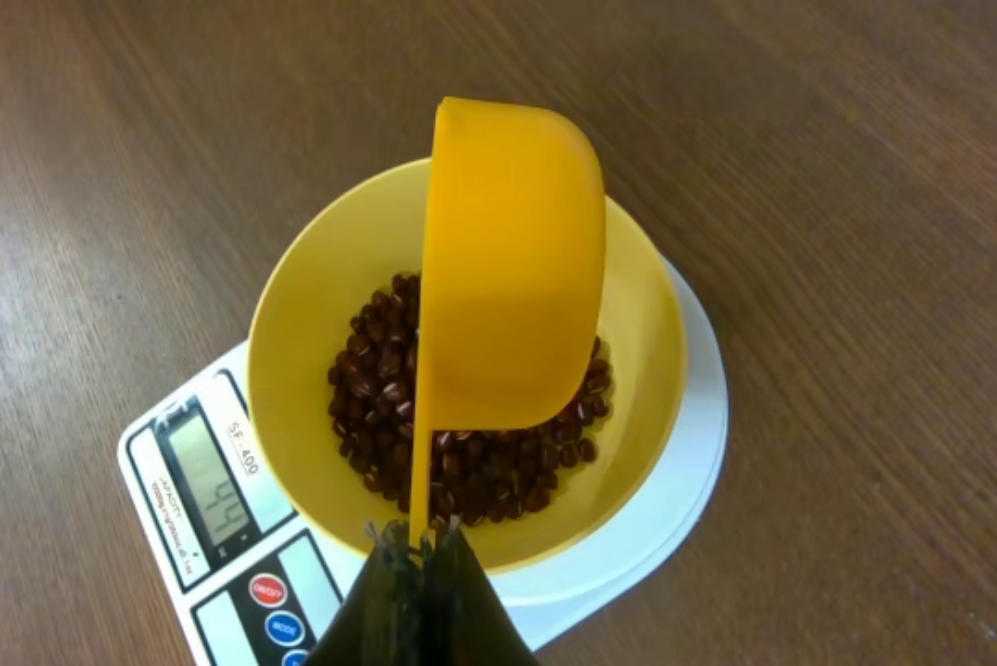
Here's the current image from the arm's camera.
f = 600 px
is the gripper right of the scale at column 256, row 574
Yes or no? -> Yes
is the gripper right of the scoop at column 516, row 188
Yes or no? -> No
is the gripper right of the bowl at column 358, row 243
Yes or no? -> Yes
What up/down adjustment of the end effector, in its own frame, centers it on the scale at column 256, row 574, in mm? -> It's 98 mm down in the gripper's frame.
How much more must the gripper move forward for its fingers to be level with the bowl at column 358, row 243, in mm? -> Roughly 119 mm.
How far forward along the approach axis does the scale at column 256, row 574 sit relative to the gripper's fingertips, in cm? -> That'd be 9 cm.
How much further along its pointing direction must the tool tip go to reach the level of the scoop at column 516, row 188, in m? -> Approx. 0.04 m.
